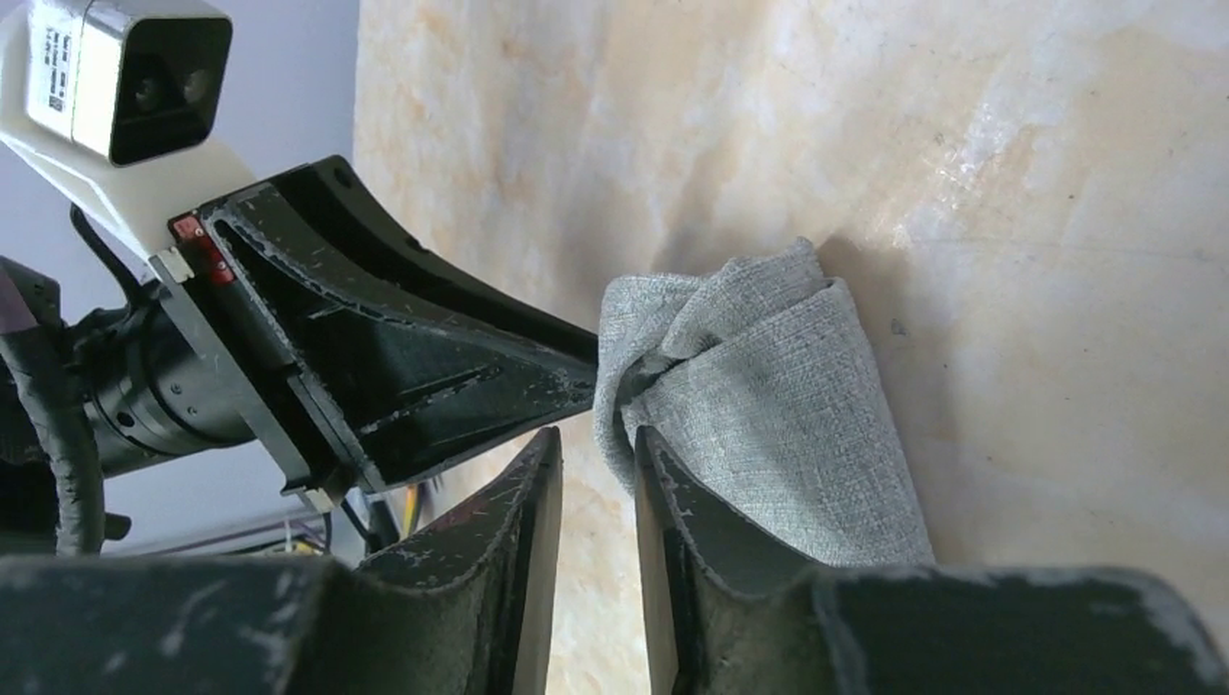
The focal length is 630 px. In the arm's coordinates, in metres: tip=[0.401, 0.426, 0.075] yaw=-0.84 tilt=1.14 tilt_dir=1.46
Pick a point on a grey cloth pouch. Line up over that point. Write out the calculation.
Grey cloth pouch: pixel (735, 361)
Where the gripper would land: (685, 422)
Gap right in the image ≈ 0.017 m
Gap up in the image ≈ 0.018 m
Image right, in the arm's axes = (cos(yaw), sin(yaw)) = (cos(-0.84), sin(-0.84)) = (0.667, -0.745)
Image up, in the arm's axes = (-sin(yaw), cos(yaw)) = (0.745, 0.667)
Move = gap right × image right + gap up × image up = 0.017 × (0.667, -0.745) + 0.018 × (0.745, 0.667) = (0.025, -0.001) m
Target = tip + move = (0.401, 0.426) + (0.025, -0.001) = (0.426, 0.425) m
Length of the move = √(0.025² + (-0.001)²) = 0.025 m
Lined up to begin with (within 0.02 m)? 0.025 ≥ 0.02, so no
